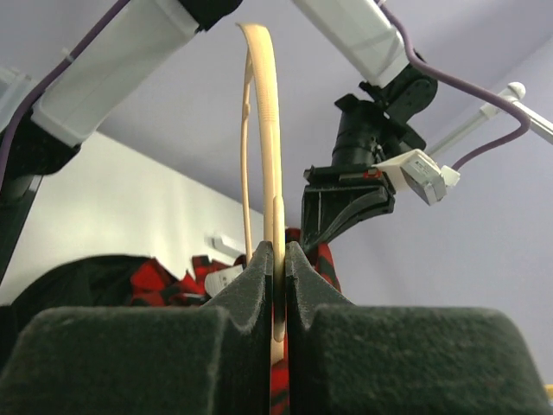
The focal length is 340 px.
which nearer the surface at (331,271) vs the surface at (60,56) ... The surface at (331,271).
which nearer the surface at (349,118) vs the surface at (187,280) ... The surface at (349,118).
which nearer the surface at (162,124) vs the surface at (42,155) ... The surface at (42,155).
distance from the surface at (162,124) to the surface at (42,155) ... 0.373m.
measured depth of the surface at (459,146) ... 0.861m.
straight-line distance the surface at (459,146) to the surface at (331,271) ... 0.669m.
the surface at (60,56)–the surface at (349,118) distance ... 0.521m.
